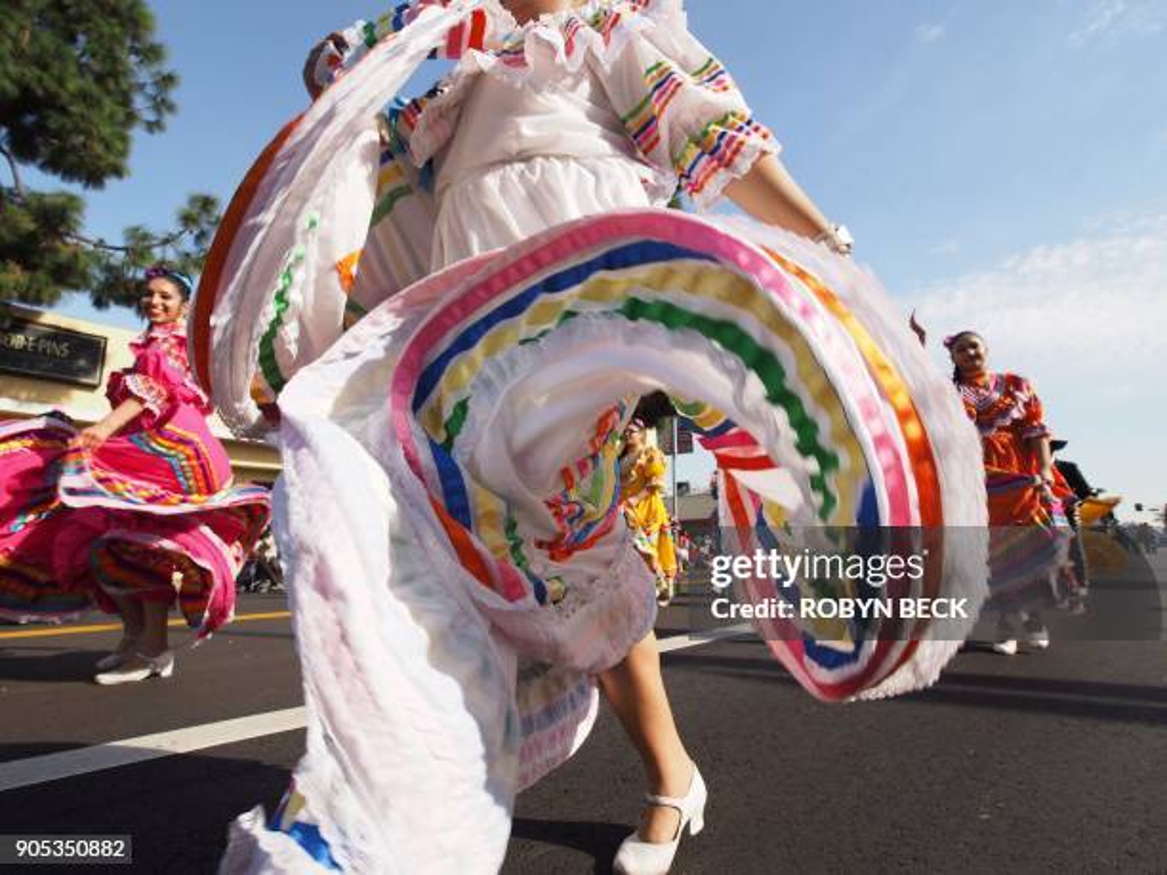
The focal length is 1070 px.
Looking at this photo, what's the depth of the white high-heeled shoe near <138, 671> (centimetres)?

359.8 cm

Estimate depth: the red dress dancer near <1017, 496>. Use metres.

4.672 m

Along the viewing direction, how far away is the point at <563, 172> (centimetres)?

186.5 cm

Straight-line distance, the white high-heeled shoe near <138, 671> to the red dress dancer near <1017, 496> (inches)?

141.5 in

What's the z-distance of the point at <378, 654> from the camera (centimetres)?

152.3 cm

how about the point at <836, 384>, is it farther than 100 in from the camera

No

